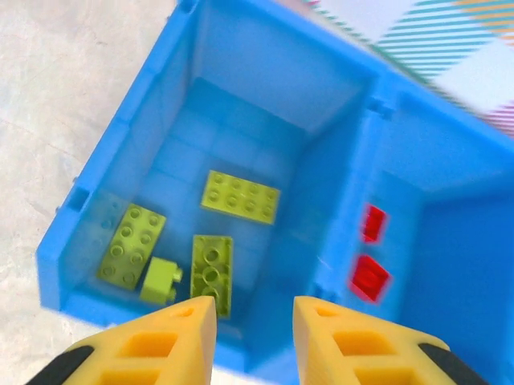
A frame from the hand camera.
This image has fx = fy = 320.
### Gripper pointing at the blue tray at (120,136) with under 4.9 cm of offset from its axis?
No

### Can you tell how far the blue tray at (120,136) is from the camera in centimetres?
16.9 cm

